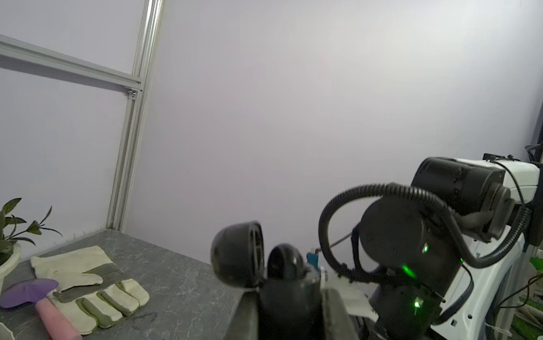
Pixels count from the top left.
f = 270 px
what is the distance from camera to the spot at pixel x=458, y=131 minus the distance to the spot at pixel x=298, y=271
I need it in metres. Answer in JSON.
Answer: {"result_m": 0.550}
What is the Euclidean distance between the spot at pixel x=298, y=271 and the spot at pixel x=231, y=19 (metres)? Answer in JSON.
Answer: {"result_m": 0.785}
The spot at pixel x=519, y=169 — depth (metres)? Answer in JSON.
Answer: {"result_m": 0.351}
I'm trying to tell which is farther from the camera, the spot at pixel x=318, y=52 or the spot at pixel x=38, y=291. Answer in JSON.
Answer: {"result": "spot at pixel x=318, y=52"}
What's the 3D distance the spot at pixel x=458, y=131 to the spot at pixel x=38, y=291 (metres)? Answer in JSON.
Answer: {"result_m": 0.888}
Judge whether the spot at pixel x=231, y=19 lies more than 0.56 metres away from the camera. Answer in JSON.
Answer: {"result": true}
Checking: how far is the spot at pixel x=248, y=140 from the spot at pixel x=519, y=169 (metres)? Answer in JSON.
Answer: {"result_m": 0.566}
